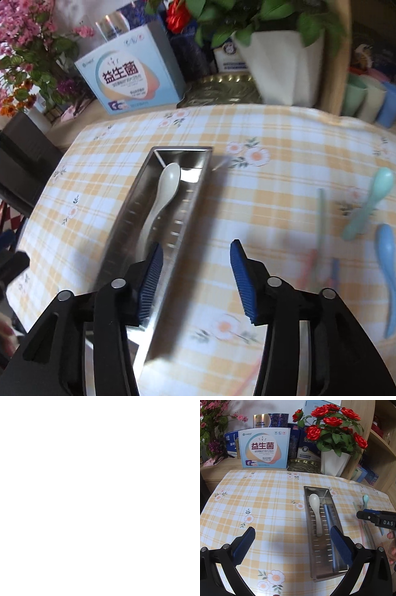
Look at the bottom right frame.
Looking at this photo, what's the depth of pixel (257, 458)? approximately 44.8 cm
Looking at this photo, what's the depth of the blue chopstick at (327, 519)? approximately 28.5 cm
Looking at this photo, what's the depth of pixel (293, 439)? approximately 49.9 cm
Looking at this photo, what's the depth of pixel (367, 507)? approximately 37.3 cm
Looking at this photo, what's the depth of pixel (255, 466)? approximately 48.2 cm
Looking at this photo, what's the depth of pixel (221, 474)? approximately 42.0 cm
